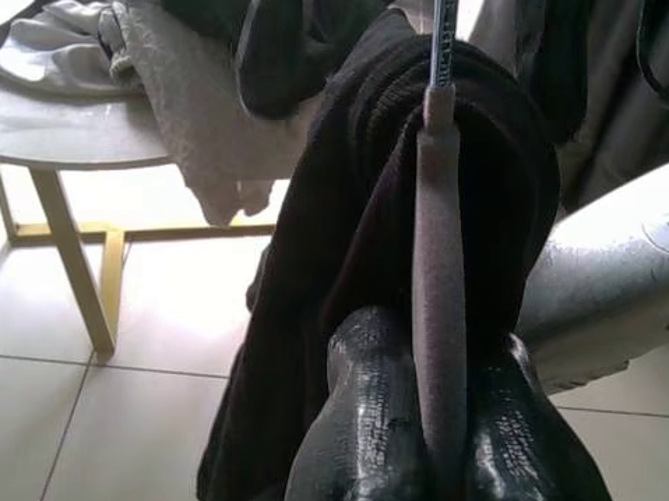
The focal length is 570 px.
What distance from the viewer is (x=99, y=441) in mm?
831

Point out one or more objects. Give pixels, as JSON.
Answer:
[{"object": "black garment", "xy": [351, 207]}]

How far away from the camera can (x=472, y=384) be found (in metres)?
0.068

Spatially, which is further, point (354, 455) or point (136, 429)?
point (136, 429)

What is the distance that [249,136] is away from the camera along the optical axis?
569 millimetres

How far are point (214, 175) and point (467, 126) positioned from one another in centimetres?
50.2

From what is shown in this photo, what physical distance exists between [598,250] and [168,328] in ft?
2.570

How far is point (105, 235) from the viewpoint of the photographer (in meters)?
1.027

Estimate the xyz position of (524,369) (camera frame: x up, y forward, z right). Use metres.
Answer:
(-0.015, 0.070, 0.024)

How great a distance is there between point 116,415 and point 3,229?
1.333 feet

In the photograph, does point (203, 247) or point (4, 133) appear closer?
point (4, 133)

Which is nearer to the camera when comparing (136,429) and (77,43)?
(77,43)

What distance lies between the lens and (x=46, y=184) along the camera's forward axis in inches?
26.27

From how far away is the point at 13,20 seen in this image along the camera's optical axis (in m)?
0.645

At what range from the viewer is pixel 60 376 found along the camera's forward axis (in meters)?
0.876

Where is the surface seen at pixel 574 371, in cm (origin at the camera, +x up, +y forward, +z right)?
(-7.0, 31.1, 13.8)

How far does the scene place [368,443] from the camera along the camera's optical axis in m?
0.060

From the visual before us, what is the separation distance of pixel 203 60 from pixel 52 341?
57.2cm
